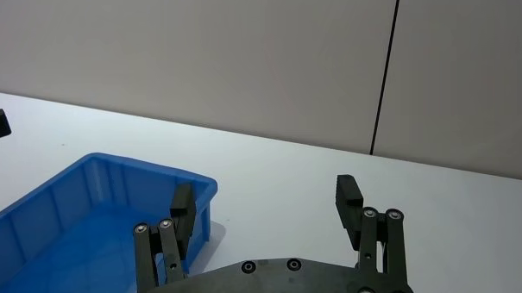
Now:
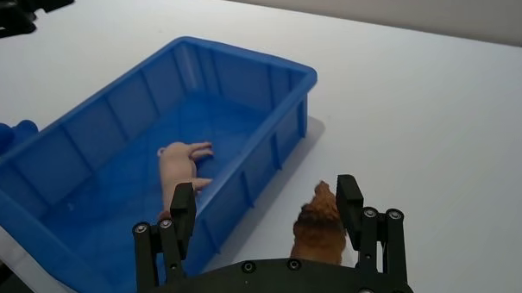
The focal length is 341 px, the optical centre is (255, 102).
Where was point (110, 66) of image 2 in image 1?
[4, 182]
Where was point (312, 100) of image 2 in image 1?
[215, 208]
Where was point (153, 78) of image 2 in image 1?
[60, 194]
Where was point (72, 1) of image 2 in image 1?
[10, 132]
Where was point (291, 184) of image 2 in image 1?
hidden
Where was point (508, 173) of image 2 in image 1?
hidden
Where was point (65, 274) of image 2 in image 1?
out of view
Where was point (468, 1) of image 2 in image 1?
[329, 121]
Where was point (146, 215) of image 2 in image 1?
out of view
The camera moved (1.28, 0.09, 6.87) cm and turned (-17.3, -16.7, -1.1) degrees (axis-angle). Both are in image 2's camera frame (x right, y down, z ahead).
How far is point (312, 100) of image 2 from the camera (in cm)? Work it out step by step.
In image 1: (215, 208)
Lens distortion: small
With the camera's turn undone = (215, 208) rotated by (17.3, 16.7, 1.1) degrees = (315, 102)
Shift in x = 315 − 312 = 3 px, too small to triangulate
Depth ≈ 38.9 cm
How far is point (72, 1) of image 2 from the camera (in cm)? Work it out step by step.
In image 1: (10, 132)
Lens distortion: small
With the camera's turn undone = (10, 132) rotated by (17.3, 16.7, 1.1) degrees = (135, 27)
Shift in x = 135 − 72 = 63 px
Pixels from centre = 135 − 255 = -120 px
Depth = (focal length × move right − pixels from centre × move ahead) / shift = (341 × 1.28 − (-120) × 6.87) / 63 = (436.48 − (-824.4)) / 63 = 1260.88 / 63 = 20.0 cm
